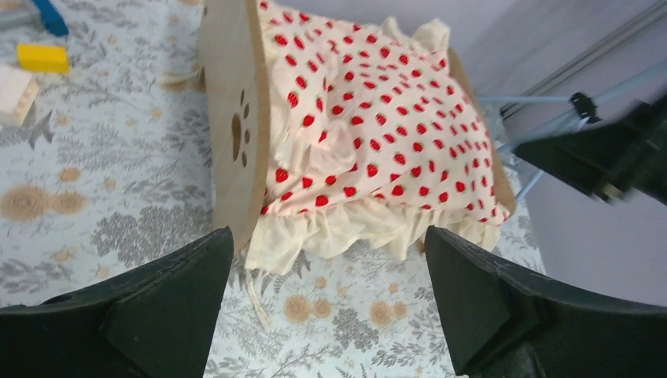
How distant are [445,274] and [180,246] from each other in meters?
0.419

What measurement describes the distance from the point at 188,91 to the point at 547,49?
0.846m

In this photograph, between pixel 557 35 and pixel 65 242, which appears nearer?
pixel 65 242

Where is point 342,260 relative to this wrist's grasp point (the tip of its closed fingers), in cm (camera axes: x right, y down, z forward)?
(1.5, 9.4, 41.6)

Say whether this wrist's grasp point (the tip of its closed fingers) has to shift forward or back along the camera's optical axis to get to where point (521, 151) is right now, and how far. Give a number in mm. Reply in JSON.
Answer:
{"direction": "forward", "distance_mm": 166}

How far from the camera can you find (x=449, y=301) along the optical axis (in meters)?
0.119

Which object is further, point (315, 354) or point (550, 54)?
point (550, 54)

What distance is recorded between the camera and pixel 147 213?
453 millimetres

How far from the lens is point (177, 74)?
1.821 feet

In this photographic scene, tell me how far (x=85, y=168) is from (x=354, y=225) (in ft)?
1.185

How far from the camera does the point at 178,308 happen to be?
97mm

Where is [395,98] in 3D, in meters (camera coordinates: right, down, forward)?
(0.087, -0.135, 0.488)

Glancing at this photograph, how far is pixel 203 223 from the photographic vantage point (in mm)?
483

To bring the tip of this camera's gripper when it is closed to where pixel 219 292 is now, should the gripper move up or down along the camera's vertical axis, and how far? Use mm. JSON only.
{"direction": "down", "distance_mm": 20}

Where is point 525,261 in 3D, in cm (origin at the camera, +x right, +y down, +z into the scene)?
(44.5, 16.0, 78.7)

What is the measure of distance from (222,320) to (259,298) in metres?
0.057

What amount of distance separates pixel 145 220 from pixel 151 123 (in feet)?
0.502

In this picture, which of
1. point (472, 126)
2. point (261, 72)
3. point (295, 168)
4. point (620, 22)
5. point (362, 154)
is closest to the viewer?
point (261, 72)

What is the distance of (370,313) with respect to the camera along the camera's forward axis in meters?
0.549

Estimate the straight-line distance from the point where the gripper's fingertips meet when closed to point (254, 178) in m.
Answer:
0.172

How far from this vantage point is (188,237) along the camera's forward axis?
466mm

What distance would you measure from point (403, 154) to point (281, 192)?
16.8 centimetres

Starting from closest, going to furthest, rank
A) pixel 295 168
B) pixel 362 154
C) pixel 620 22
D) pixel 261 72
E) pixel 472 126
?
pixel 261 72 < pixel 295 168 < pixel 362 154 < pixel 472 126 < pixel 620 22

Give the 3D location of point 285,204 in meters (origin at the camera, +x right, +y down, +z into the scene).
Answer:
(-0.059, 0.014, 0.406)

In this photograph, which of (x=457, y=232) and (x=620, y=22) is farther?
(x=620, y=22)

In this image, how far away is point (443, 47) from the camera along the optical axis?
26.14 inches

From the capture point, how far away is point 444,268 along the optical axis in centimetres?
12.5
